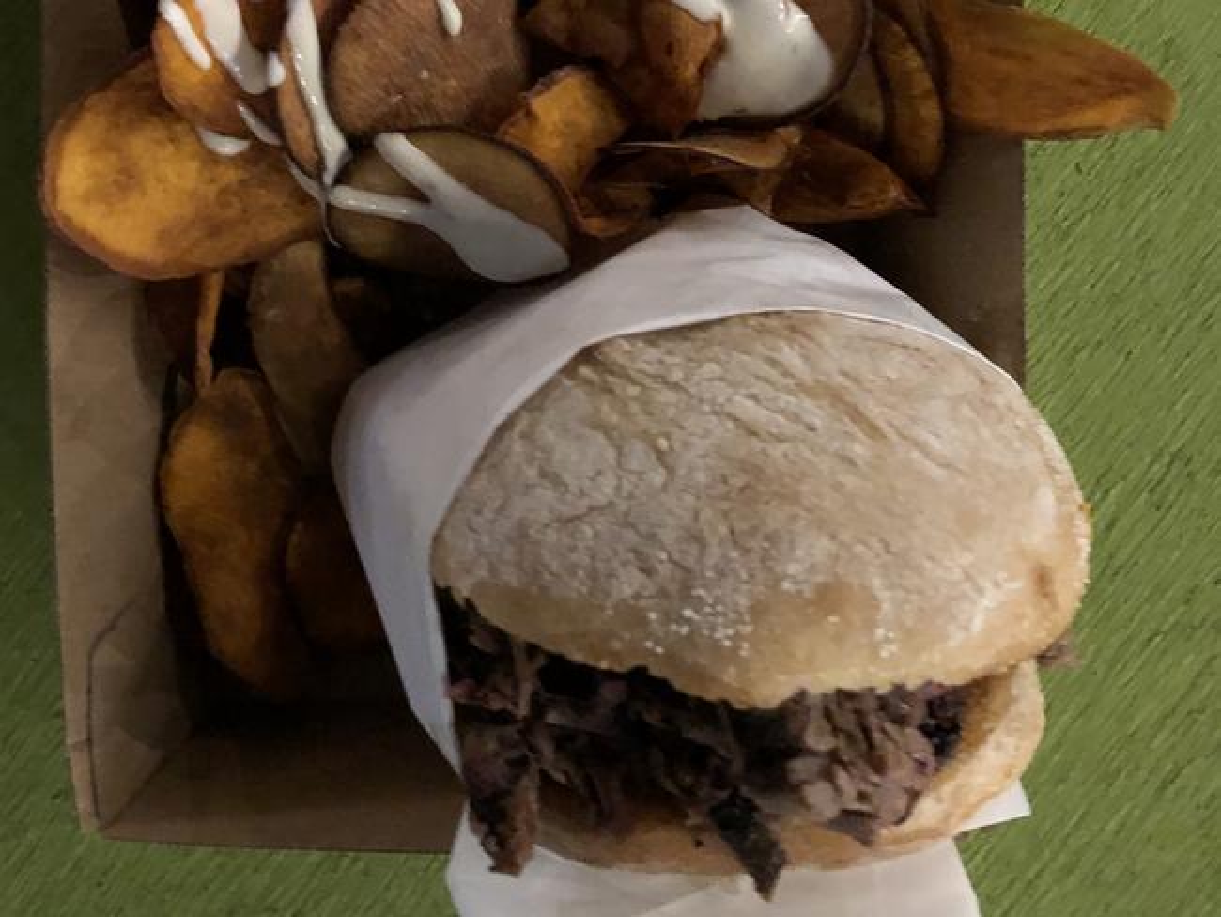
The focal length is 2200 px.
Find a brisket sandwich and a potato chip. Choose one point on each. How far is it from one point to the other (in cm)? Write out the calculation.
Brisket sandwich: at (754, 600), depth ≈ 34.5 cm
Potato chip: at (239, 528), depth ≈ 43.7 cm
Difference across the image ≈ 9.7 cm
Depth difference = 43.7 − 34.5 = 9.2 cm
Straight-line distance = √(difference across the image² + depth difference²) = √(9.7² + 9.2²) = 13.4 cm
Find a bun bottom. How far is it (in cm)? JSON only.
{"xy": [818, 846], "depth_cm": 37.4}
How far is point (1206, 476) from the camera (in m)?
0.518
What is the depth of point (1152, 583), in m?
0.521
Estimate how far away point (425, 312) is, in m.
0.435
